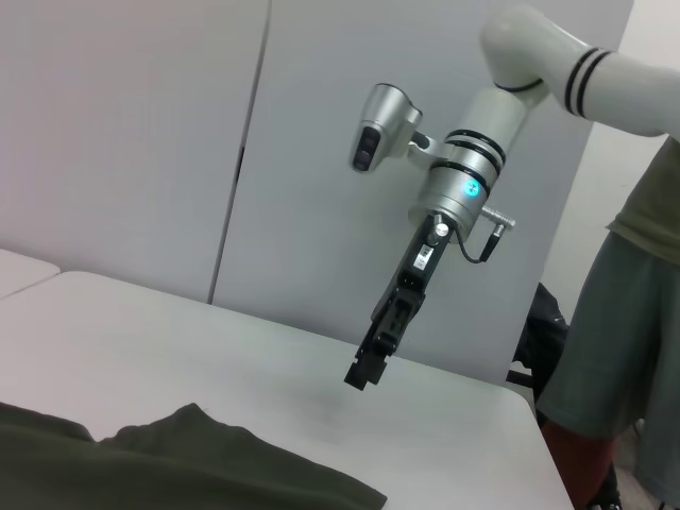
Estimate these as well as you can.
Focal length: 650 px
**I want to know how far the spot at (404, 426) is from the camera. Measure in cm.**
62.4

**What's the distance from my viewpoint to the spot at (509, 405), in cm?**
74.2

**Give me the range from the camera to the spot at (302, 34). Measure in cm.**
73.7

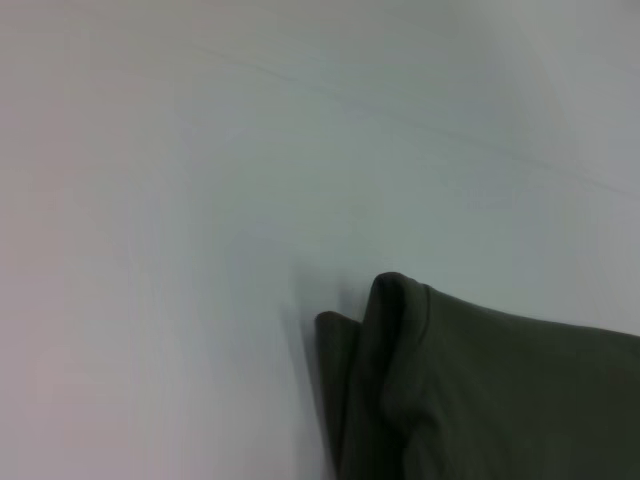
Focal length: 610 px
**I want to know how far the spot at (433, 219) is from the camera. Measure in cm.**
36.7

**What's the distance from my viewpoint to the spot at (500, 111), in cm?**
51.1

**Give me the range from the camera to the spot at (339, 221). Measure in cm.**
32.2

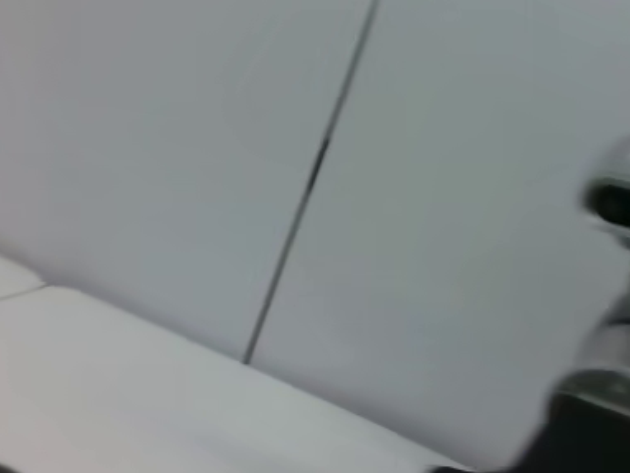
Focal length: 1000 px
**I want to know how far the spot at (546, 234) is from the camera. Measure in cm.**
78.6

**What's the distance from my viewpoint to the spot at (543, 320), in cm?**
79.5

**Give me the range from the camera to the spot at (329, 256). Measure in cm.**
82.4

